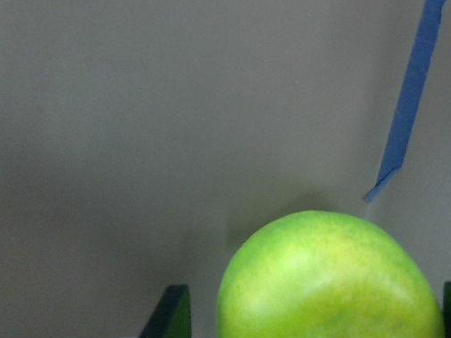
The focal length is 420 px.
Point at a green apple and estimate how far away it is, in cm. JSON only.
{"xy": [319, 284], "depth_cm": 13.1}
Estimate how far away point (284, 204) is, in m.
0.183
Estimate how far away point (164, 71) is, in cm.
16.9
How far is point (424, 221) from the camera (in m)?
0.192
